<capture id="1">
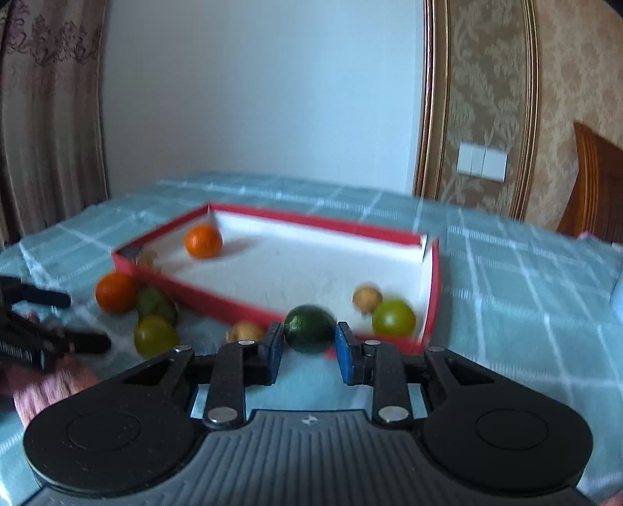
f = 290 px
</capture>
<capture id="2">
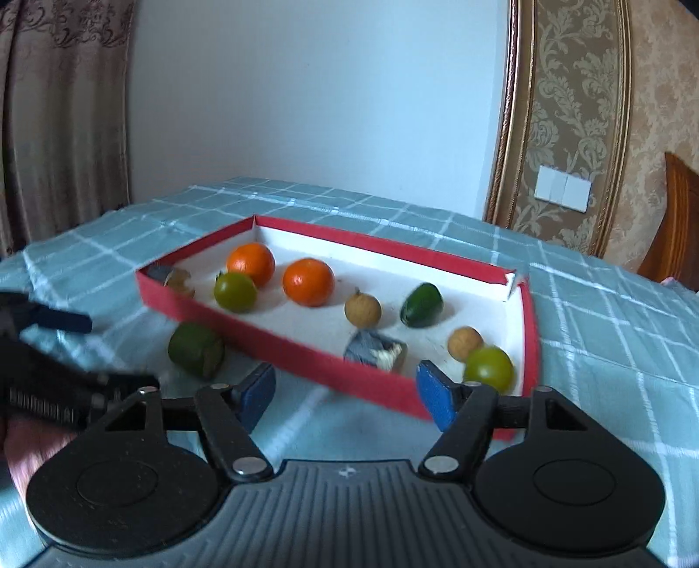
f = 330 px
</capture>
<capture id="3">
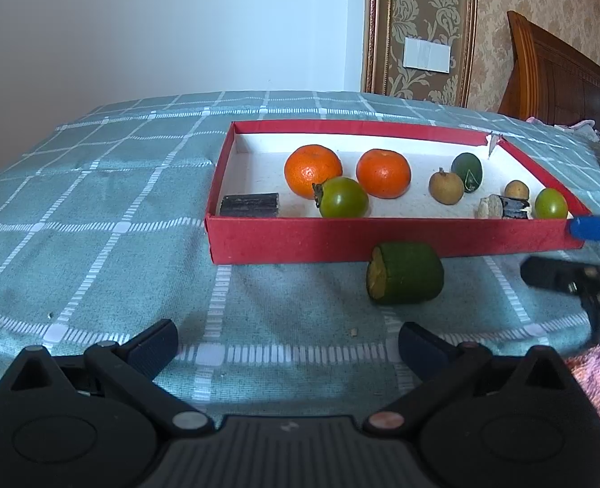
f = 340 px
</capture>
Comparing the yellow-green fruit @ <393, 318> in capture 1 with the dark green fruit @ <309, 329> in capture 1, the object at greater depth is the yellow-green fruit.
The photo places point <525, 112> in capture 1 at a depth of 0.63 m.
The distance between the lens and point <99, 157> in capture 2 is 0.82 m.
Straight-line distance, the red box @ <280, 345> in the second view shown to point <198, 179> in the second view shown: 0.98 m.
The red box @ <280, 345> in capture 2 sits 0.19 m from the camera.
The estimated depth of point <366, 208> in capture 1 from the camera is 0.51 m.
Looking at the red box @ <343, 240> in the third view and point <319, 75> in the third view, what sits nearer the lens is the red box @ <343, 240> in the third view.
